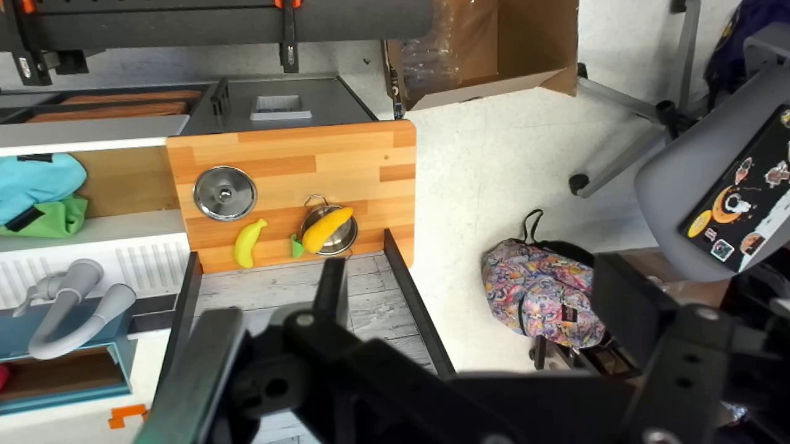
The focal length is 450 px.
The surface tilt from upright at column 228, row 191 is 88°.
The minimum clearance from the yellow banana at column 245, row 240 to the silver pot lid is 2.0 centimetres.
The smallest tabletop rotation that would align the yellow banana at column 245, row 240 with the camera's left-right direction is 67°.
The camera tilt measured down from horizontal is 59°.
